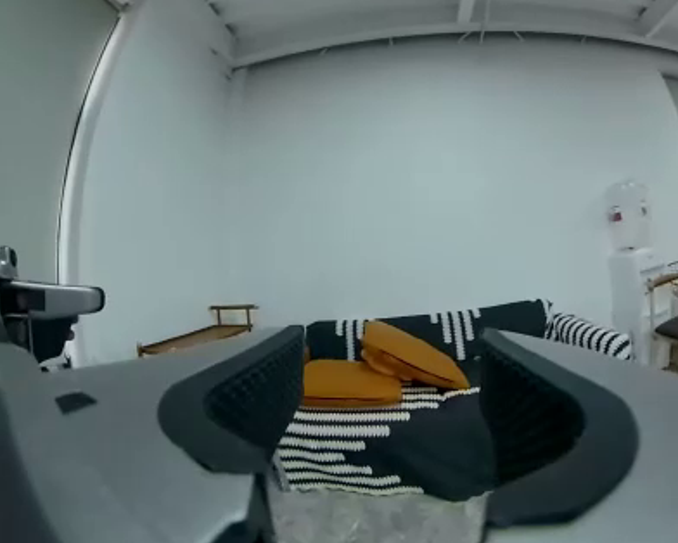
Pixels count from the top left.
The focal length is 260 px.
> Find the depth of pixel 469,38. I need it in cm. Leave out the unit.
139.8
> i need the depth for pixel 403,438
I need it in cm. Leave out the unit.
95.6
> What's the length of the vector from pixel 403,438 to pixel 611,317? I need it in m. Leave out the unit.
1.669
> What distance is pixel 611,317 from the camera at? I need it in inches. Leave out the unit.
50.4
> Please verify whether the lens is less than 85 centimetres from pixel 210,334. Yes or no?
no
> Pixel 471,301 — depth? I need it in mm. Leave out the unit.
1523
